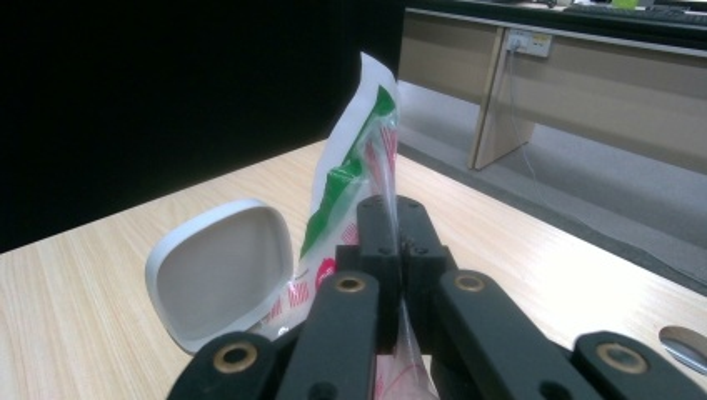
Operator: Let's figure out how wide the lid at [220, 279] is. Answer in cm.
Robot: 7.6cm
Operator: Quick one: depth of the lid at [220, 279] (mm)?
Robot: 186mm
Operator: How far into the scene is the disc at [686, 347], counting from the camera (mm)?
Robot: 318mm
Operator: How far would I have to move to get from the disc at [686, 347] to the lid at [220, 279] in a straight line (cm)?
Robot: 39.6cm
